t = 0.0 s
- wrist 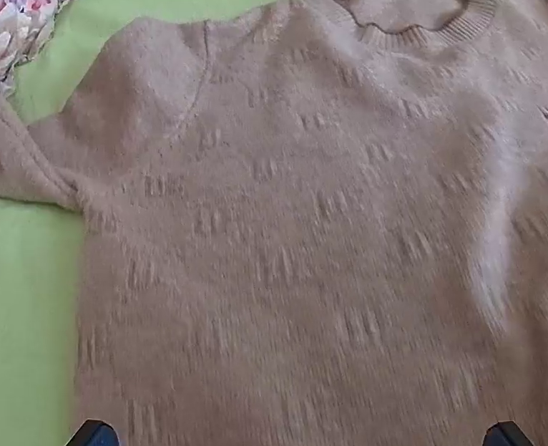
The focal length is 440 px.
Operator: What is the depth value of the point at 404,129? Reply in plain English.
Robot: 10.1 inches.
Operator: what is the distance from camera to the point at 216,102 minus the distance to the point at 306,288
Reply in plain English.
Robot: Approximately 4.3 inches.
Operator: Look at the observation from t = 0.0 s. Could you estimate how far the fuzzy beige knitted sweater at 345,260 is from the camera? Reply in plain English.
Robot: Looks like 8.0 inches.
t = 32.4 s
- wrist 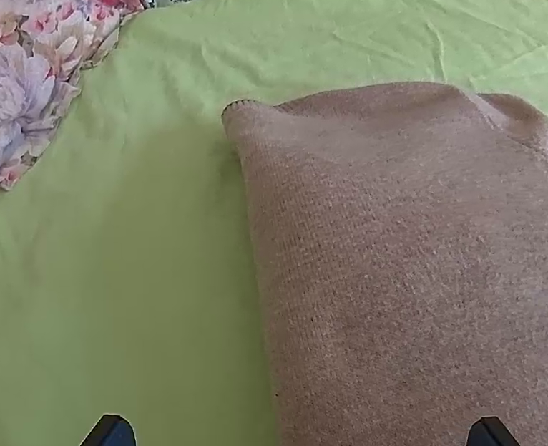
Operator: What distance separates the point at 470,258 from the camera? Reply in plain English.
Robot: About 6.9 inches.
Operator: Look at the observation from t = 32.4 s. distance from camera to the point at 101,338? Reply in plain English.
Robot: 9.6 inches or so.
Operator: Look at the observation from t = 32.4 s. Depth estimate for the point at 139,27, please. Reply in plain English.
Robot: 20.7 inches, roughly.
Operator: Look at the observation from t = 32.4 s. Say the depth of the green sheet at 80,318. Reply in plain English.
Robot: The camera is 10.2 inches from the green sheet at 80,318.
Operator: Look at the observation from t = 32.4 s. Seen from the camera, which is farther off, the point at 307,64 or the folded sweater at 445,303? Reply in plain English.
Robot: The point at 307,64 is more distant.
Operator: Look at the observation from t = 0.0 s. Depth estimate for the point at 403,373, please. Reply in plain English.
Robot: Maybe 6.5 inches.
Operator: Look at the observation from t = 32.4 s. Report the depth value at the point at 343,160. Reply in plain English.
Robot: Roughly 9.1 inches from the viewpoint.
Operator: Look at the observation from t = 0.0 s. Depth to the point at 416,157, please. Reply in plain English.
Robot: Maybe 9.4 inches.
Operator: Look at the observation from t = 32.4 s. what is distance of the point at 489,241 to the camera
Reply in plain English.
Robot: About 7.1 inches from the camera.
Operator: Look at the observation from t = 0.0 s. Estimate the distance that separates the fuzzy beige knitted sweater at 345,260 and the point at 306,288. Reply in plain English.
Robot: Around 0.9 inches.
